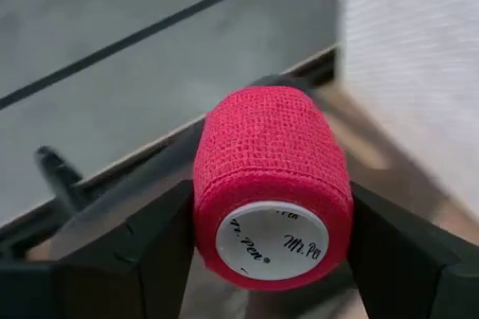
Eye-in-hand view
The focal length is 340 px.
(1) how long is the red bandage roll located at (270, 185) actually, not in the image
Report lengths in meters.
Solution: 0.060
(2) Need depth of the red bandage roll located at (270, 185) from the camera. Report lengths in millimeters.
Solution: 80
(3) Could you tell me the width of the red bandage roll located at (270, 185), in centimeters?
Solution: 4.0
